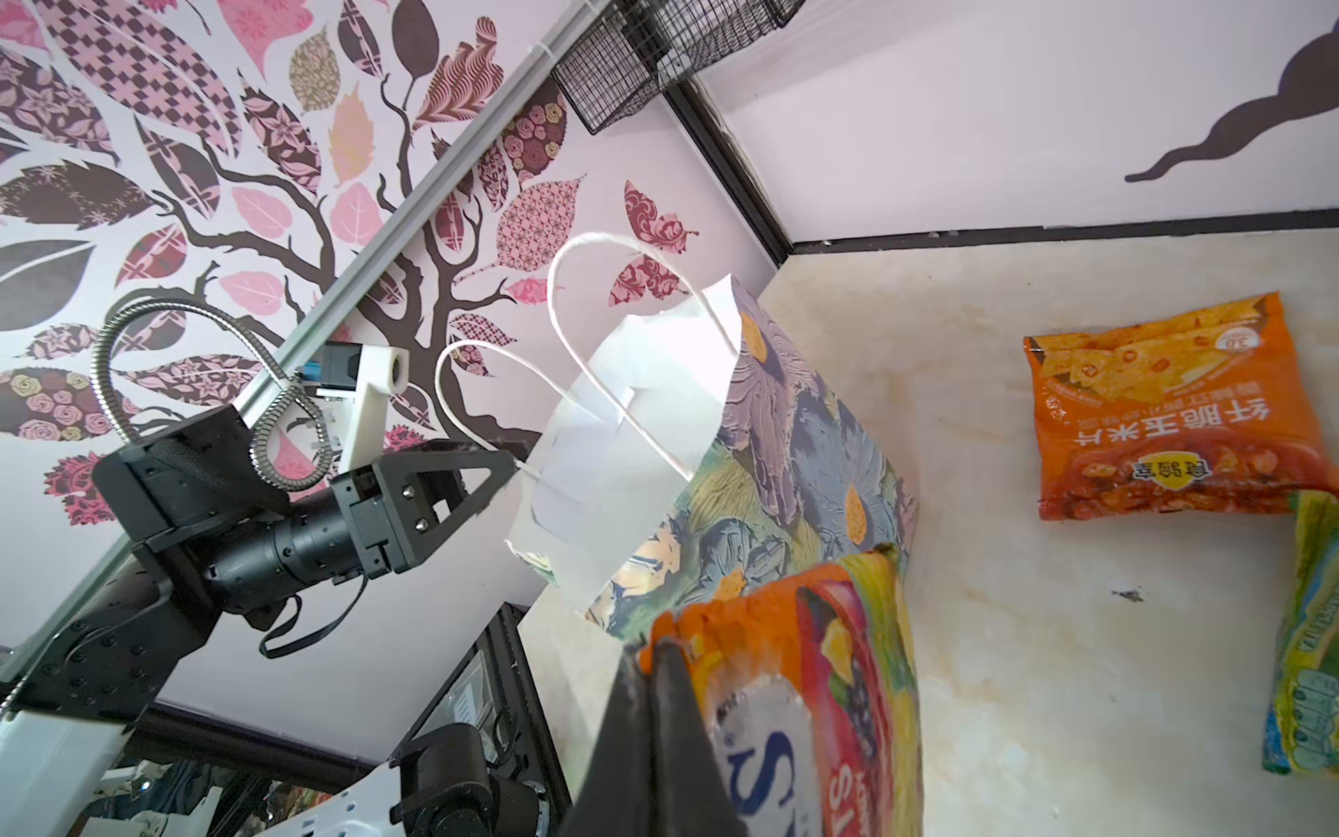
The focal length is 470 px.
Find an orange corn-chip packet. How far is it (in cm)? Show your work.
Pixel: (1178, 423)
Edge pixels: (1158, 322), (1192, 508)
Size in pixels = √((1192 - 1158)² + (508 - 322)²) = 189 px
Actual size ≈ 12.9 cm
Depth = focal length × actual size / size in pixels = 470 × 12.9 / 189 = 32.1 cm
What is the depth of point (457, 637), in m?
0.738
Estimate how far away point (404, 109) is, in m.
0.569
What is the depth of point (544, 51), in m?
0.594
